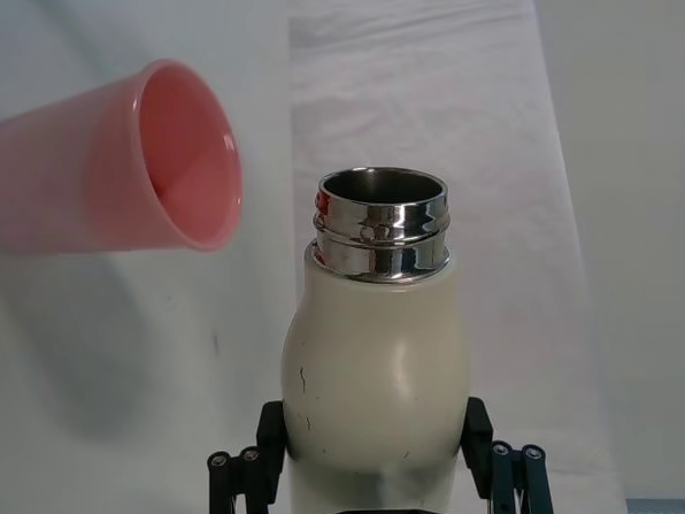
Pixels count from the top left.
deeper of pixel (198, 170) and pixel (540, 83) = pixel (540, 83)
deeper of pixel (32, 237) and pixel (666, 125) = pixel (666, 125)
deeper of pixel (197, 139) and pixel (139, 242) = pixel (197, 139)
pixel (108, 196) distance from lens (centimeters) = 14
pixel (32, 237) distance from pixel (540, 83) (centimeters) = 56
